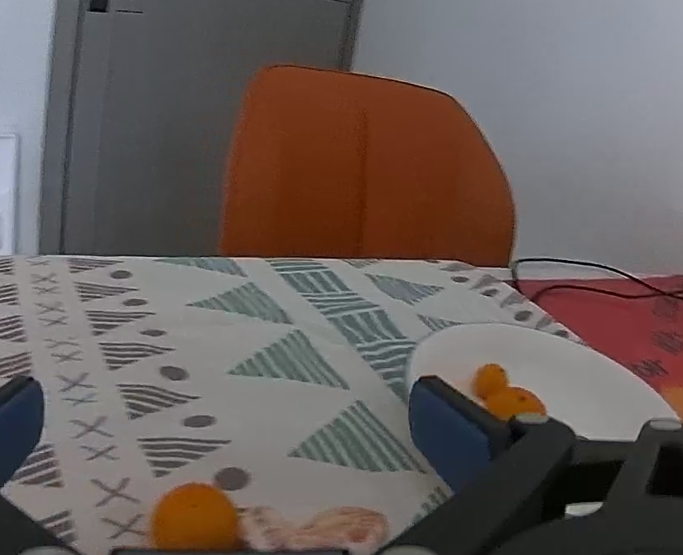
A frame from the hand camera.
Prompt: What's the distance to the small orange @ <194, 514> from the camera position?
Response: The depth is 23.8 cm.

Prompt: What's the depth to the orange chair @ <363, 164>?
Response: It's roughly 87.9 cm from the lens.

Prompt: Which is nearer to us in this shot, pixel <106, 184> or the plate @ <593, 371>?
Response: the plate @ <593, 371>

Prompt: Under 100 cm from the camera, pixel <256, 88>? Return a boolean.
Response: true

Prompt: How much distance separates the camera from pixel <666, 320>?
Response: It's about 66.5 cm away.

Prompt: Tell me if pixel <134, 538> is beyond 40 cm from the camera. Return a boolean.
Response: false

